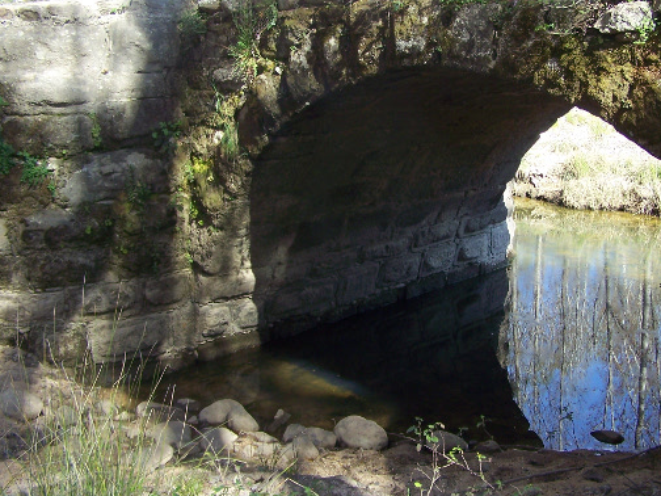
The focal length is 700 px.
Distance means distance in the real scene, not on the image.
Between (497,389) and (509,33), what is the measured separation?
9.75 ft

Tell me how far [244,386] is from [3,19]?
10.5 ft

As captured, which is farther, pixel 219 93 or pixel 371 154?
pixel 371 154

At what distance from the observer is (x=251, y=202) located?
579 centimetres

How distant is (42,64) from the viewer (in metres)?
5.11

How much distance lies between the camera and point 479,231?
28.1 ft

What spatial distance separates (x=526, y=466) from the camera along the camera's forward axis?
13.1 feet

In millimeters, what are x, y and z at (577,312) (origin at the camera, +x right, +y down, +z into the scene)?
(2542, 667, 7115)

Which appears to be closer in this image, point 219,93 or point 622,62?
point 622,62

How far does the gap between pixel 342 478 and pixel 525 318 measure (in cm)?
410

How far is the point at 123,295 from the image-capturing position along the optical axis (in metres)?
5.55

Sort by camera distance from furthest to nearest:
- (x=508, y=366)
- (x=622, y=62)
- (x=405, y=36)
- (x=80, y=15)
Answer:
(x=508, y=366)
(x=80, y=15)
(x=405, y=36)
(x=622, y=62)

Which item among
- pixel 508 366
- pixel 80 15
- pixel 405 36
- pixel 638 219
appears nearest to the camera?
pixel 405 36

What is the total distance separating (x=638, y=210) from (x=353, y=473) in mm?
8103

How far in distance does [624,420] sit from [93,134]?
4.33 meters

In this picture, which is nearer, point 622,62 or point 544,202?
point 622,62

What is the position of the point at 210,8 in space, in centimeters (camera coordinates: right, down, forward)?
(-90, -180, 529)

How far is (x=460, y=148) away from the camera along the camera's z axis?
7189 millimetres

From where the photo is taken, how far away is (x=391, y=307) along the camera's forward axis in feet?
25.1

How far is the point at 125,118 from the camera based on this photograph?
17.6 ft

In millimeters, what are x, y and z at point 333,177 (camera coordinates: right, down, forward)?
(34, -635, 6340)

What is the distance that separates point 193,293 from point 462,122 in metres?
2.96

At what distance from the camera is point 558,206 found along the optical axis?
1145 cm
